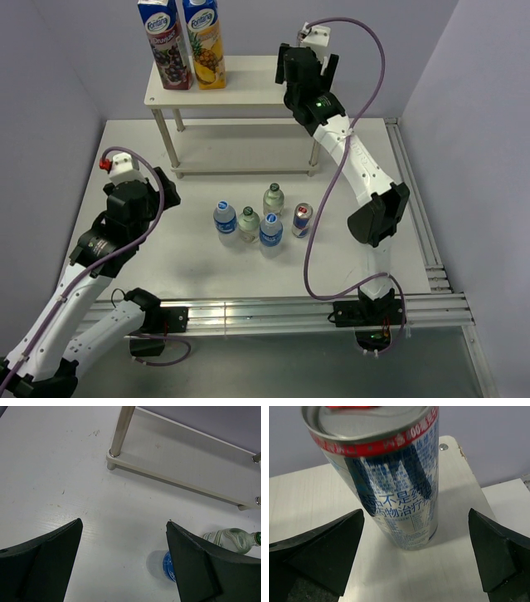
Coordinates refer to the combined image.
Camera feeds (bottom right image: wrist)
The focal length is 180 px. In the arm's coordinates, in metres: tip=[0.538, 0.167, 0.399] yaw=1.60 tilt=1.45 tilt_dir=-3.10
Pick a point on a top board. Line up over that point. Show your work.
Top board: pixel (311, 496)
Spot straight below the gripper: (415, 513)
Error right in the picture ≈ -0.122 m
Error up in the picture ≈ 0.039 m
Picture right, in the arm's axes = (cos(yaw), sin(yaw)) = (cos(1.60), sin(1.60)) = (-0.029, 1.000)
Picture up, in the arm's axes = (-sin(yaw), cos(yaw)) = (-1.000, -0.029)
Move = error right * picture right + error up * picture up = -0.122 * (-0.029, 1.000) + 0.039 * (-1.000, -0.029) = (-0.035, -0.123) m
Goal = tip + move = (0.538, 0.167) + (-0.035, -0.123) = (0.503, 0.044) m
Length of the move = sqrt((-0.035)^2 + (-0.123)^2) = 0.128 m
Lined up to begin with (within 0.02 m)? 0.128 >= 0.02, so no
